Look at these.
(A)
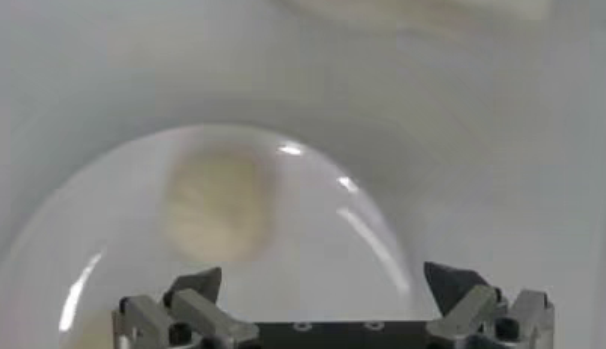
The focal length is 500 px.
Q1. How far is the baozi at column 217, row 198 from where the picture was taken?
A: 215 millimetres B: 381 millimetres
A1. B

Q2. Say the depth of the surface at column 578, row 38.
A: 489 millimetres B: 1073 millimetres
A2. A

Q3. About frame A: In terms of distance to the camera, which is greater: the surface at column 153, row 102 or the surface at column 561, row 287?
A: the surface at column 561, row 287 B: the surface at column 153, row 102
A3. A

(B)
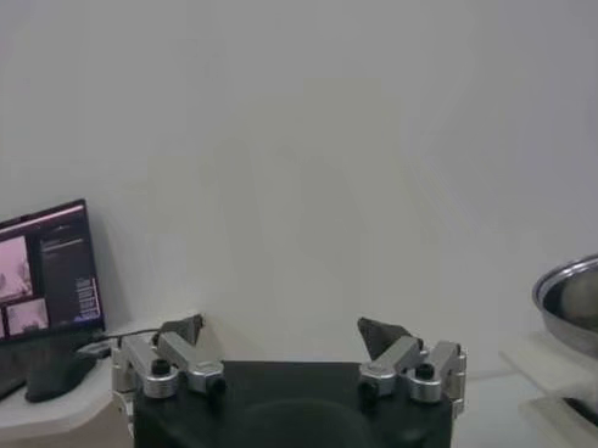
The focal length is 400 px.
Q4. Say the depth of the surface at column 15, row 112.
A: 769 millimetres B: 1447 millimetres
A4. A

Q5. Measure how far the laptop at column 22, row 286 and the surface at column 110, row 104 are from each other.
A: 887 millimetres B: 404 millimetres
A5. B

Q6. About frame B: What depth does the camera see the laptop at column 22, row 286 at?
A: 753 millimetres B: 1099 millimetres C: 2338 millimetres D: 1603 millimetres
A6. A

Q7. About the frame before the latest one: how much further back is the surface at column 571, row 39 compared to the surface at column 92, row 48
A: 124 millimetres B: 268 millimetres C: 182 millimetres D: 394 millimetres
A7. A

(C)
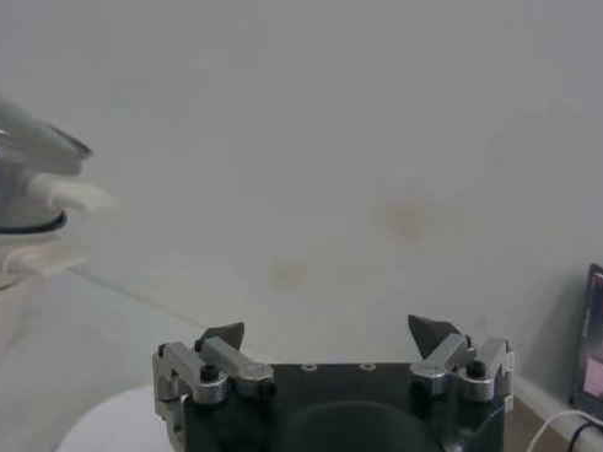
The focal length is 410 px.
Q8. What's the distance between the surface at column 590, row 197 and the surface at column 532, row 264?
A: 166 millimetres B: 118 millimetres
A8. A

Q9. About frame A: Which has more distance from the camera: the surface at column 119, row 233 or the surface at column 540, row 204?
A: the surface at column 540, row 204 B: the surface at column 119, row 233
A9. A

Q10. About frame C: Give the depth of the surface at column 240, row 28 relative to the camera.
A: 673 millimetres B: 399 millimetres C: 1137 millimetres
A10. A

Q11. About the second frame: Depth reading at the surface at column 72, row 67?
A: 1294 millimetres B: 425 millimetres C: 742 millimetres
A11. C

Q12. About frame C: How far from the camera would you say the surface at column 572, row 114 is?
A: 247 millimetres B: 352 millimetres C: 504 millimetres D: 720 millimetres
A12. D

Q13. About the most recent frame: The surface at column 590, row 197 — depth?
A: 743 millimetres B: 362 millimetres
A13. A

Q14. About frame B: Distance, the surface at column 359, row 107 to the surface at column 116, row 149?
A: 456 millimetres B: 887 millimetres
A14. A

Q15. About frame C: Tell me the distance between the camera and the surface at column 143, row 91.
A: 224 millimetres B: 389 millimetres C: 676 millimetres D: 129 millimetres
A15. C

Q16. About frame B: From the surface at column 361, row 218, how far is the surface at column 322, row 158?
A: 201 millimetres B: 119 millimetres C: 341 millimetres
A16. B

